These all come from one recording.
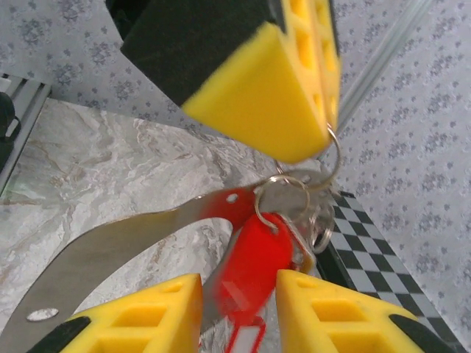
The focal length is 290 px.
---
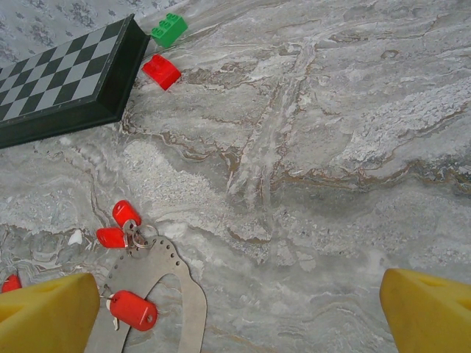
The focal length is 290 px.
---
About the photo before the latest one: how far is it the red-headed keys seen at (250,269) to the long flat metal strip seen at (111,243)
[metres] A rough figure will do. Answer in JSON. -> {"result_m": 0.05}
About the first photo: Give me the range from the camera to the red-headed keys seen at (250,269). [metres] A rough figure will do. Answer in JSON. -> {"result_m": 0.10}
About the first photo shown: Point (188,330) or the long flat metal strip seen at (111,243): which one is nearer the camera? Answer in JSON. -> {"result": "point (188,330)"}
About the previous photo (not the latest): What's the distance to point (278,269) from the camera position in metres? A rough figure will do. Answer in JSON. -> {"result_m": 0.09}
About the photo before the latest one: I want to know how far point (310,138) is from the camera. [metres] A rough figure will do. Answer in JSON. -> {"result_m": 0.08}
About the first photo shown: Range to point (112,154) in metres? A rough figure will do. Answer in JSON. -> {"result_m": 0.50}
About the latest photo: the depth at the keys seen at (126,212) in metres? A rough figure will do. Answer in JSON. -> {"result_m": 0.29}
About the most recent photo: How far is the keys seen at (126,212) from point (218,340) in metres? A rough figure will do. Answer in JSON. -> {"result_m": 0.16}
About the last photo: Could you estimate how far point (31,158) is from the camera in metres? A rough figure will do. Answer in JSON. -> {"result_m": 0.44}
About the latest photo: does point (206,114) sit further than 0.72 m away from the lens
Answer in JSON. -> {"result": false}
